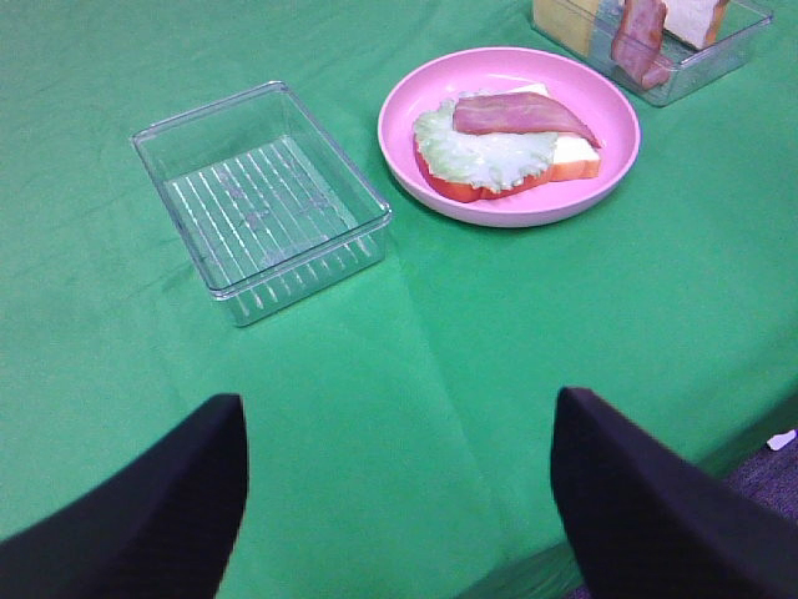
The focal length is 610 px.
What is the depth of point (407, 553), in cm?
33.2
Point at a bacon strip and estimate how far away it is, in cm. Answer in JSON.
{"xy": [521, 111], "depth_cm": 50.8}
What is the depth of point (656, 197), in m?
0.488
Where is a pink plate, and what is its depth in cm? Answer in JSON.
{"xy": [494, 69], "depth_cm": 57.1}
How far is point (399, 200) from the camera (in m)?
0.498
